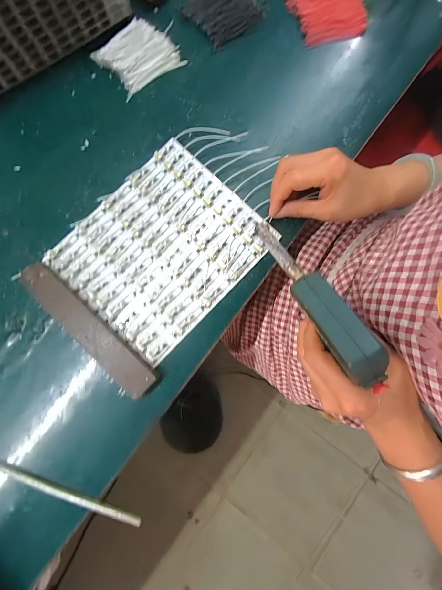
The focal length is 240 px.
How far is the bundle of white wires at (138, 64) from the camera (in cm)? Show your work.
Edge pixels: (119, 79), (169, 37)
Real span ≈ 9.4 cm
Span in the image = √((169 - 119)² + (79 - 37)²) = 65 px
Depth = focal length × real span / span in the image = 240 × 9.4 / 65 = 34.7 cm
